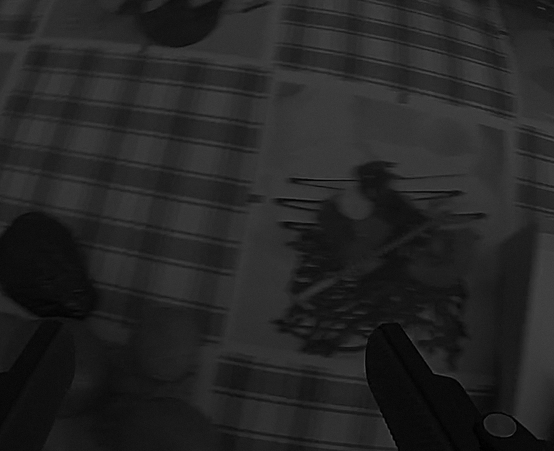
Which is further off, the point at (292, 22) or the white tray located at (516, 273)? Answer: My answer is the point at (292, 22).
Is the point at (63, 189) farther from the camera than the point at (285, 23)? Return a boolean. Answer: False
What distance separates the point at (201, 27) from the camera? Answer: I'd estimate 216 millimetres.
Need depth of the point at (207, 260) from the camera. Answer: The point at (207, 260) sits about 186 millimetres away.
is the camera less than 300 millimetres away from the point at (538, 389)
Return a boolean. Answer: True
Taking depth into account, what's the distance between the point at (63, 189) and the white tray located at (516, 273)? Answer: Somewhere around 192 millimetres.
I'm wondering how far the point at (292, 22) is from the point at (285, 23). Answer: ~3 millimetres
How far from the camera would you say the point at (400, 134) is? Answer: I'd say 209 millimetres.
